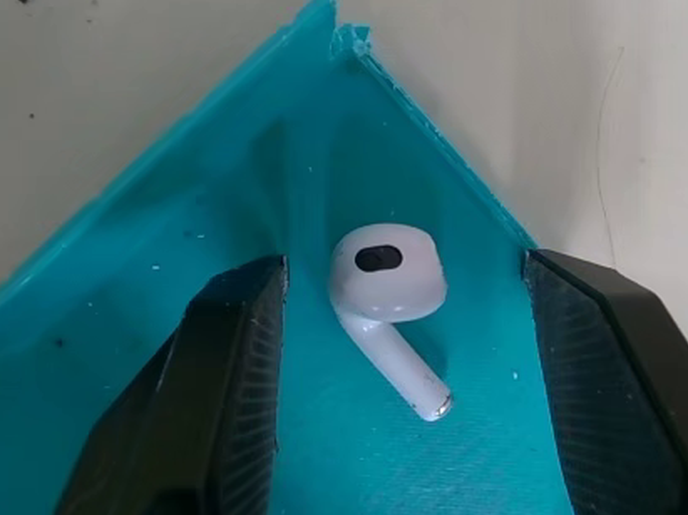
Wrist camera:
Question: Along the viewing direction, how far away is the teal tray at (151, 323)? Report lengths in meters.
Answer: 0.106 meters from the camera.

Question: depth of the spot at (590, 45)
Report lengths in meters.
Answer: It's about 0.106 meters away.

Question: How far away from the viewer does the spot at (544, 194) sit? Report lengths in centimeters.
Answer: About 10.8 centimeters.

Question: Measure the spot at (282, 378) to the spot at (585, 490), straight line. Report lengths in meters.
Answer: Approximately 0.048 meters.

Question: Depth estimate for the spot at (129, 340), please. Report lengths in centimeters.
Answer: The depth is 10.5 centimeters.

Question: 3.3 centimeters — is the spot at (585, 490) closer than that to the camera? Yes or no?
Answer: no

